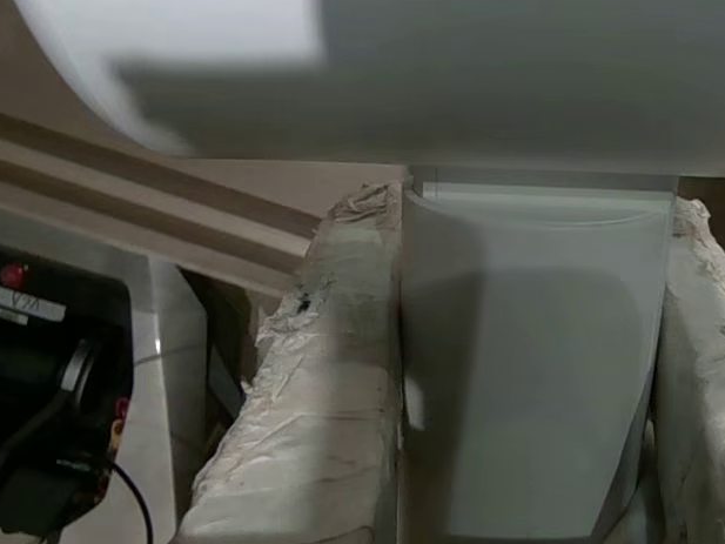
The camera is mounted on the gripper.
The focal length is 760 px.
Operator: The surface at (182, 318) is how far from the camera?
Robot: It's 35.9 inches away.
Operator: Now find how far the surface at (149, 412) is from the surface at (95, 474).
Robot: They're about 4.2 inches apart.
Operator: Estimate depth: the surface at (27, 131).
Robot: About 31.9 inches.
